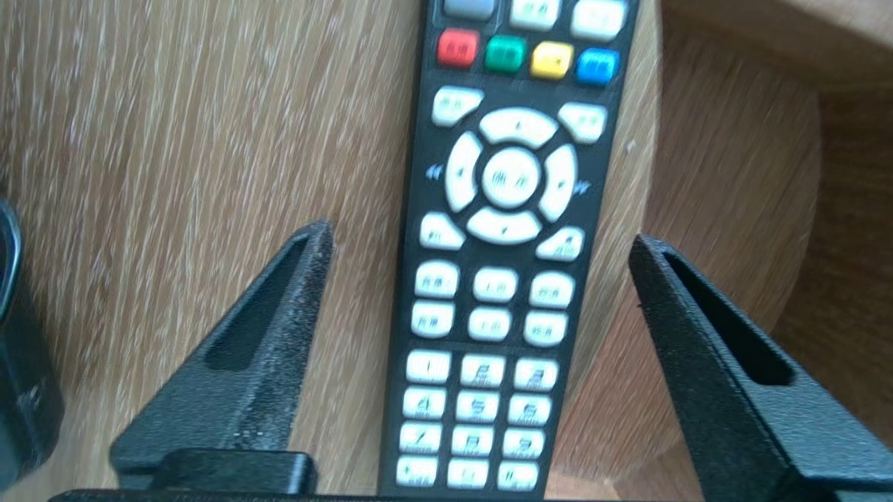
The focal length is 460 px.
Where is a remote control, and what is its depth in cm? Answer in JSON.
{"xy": [497, 292], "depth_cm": 12.1}
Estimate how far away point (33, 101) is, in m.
0.117
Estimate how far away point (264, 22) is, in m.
0.116
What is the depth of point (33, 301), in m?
0.132
